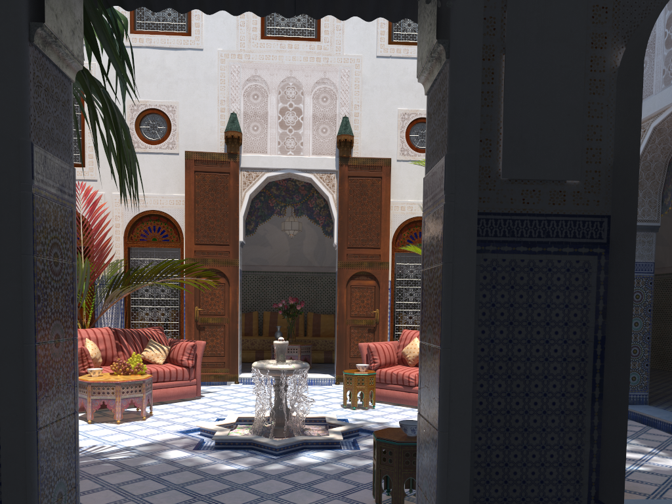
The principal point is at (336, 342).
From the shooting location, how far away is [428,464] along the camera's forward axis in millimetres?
1694

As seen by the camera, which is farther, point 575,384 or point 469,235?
point 575,384

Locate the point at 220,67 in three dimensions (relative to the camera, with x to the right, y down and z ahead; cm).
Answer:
(-124, -297, 620)

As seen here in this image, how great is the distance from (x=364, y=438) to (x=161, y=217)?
377cm

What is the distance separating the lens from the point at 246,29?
6193 millimetres

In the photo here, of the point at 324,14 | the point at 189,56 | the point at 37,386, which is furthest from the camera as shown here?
the point at 189,56

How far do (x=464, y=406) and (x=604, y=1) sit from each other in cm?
136

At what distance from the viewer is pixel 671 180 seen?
4617 mm

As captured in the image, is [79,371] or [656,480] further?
[79,371]

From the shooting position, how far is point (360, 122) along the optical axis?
6.33 m

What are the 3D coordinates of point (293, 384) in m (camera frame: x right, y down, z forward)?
(-0.29, 0.28, 3.91)

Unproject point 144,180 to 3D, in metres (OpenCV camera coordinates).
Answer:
(-2.08, -1.76, 6.24)

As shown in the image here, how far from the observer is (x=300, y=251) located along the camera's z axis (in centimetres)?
866

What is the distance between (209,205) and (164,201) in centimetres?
50

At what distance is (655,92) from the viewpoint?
4.37 meters

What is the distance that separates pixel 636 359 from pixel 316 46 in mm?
4561

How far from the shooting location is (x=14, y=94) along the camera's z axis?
1.45 m

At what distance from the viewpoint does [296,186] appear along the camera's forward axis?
260 inches

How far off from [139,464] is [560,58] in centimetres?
275

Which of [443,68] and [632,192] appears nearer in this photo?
[443,68]

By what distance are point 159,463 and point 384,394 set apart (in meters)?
2.58

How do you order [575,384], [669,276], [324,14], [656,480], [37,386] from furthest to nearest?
1. [669,276]
2. [656,480]
3. [324,14]
4. [575,384]
5. [37,386]

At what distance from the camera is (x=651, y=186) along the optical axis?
15.4ft
